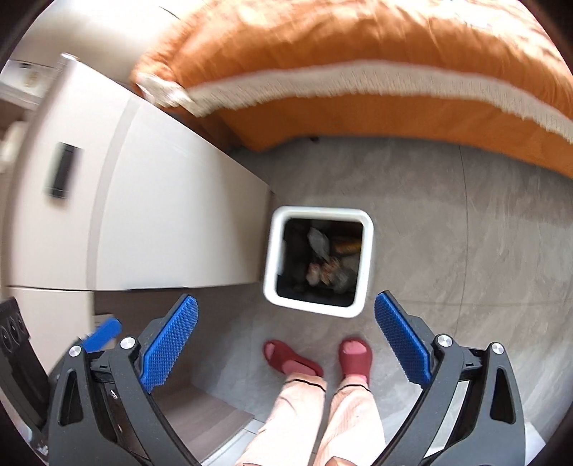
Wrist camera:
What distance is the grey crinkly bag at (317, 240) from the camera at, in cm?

Approx. 64.8 cm

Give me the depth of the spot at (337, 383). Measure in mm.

Approx. 629 mm

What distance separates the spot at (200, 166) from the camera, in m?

Approx. 0.432 m

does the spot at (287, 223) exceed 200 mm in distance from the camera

Yes

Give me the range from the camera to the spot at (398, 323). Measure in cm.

Approx. 8.3 cm

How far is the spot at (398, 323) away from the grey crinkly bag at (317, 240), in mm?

Approx. 567 mm

